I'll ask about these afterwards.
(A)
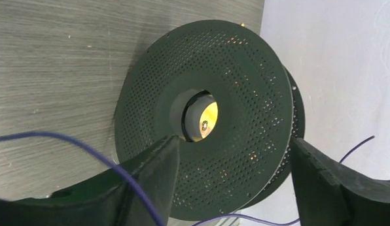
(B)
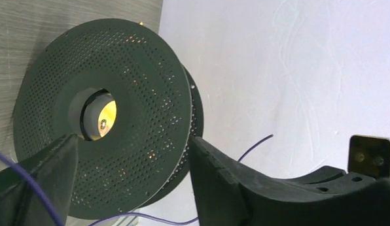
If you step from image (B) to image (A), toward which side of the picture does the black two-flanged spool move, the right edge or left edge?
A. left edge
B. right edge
B

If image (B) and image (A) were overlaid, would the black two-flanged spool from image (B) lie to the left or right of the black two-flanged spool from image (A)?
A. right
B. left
B

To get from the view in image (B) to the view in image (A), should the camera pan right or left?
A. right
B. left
B

